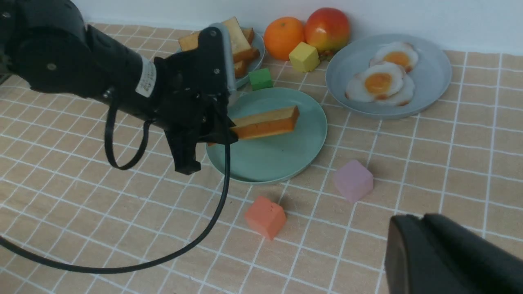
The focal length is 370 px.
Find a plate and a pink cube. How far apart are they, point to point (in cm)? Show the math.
Plate: pixel (431, 74), depth ≈ 57.9 cm
Pink cube: pixel (353, 176), depth ≈ 45.8 cm
Offset across the image ≈ 21.2 cm
Depth offset = 57.9 − 45.8 = 12.1 cm
Total distance = √(offset across the image² + depth offset²) = √(21.2² + 12.1²) = 24.4 cm
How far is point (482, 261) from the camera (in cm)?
8.6
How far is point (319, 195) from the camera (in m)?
0.490
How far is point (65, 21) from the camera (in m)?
0.290
